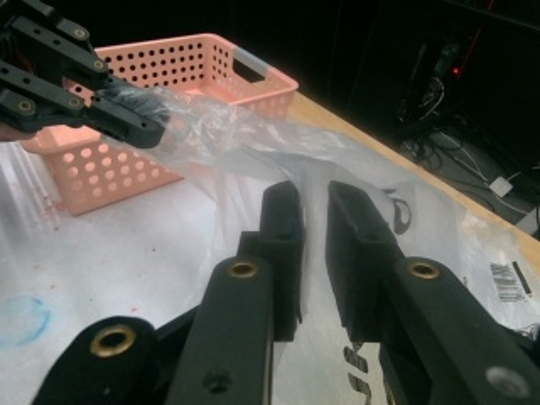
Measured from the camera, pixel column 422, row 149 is 1793 mm away.
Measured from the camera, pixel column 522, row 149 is 1529 mm away.
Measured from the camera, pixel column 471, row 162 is 1731 mm away.
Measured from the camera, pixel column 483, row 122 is 1719 mm away.
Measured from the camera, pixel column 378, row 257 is 75 mm away.
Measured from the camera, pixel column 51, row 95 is 190 mm away.
